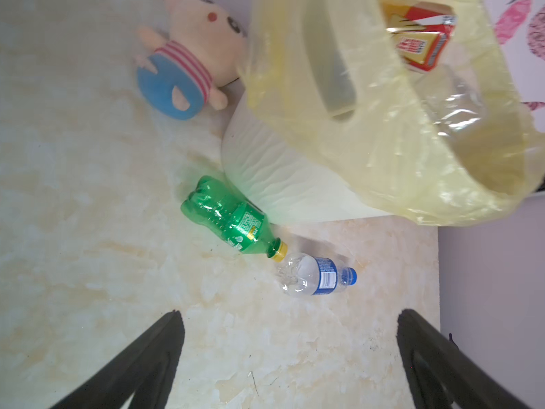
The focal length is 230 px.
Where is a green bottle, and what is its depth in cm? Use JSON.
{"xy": [213, 208], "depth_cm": 29.4}
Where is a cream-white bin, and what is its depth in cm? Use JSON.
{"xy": [297, 191], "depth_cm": 24.2}
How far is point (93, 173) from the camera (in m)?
0.277
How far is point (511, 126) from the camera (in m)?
0.242
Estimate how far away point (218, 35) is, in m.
0.305
